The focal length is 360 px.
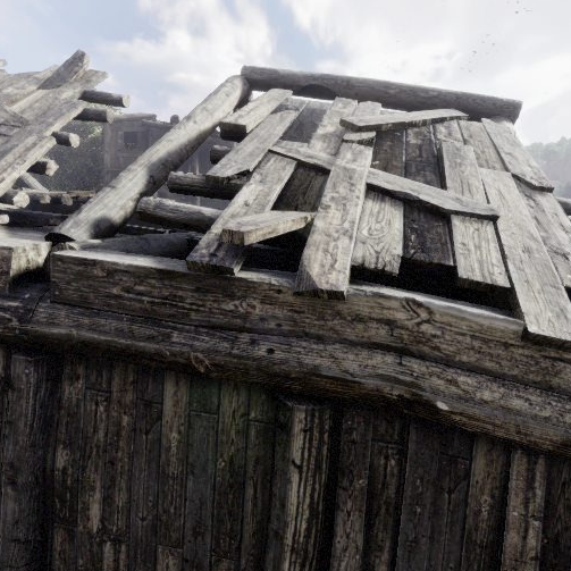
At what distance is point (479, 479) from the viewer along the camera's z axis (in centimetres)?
262

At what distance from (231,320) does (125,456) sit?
4.98ft

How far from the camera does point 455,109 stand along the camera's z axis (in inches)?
239

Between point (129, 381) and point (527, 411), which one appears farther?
point (129, 381)

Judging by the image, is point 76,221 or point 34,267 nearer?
point 34,267

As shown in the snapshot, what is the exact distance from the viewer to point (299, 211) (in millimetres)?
3285

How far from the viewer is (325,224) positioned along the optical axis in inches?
122

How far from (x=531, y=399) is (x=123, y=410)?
306 centimetres

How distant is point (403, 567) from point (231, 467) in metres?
1.48

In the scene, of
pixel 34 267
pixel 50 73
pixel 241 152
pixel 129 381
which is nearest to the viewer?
pixel 129 381

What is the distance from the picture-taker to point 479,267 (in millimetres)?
2772

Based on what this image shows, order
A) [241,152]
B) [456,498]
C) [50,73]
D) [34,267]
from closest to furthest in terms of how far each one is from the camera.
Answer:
[456,498] → [34,267] → [241,152] → [50,73]

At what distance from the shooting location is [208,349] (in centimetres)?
277

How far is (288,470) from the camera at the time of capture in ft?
9.01

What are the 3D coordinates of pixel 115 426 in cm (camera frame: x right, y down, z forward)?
(-141, 116, 312)

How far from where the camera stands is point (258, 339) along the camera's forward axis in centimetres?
273

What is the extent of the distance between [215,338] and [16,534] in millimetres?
2501

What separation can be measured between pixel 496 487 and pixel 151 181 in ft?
14.8

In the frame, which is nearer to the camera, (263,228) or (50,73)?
(263,228)

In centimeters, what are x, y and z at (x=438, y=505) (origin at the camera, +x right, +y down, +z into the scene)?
(113, 161, 271)

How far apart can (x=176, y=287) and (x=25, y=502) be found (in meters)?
2.31

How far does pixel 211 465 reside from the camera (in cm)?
300

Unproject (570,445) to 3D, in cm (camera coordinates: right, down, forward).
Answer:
(186, 104, 236)
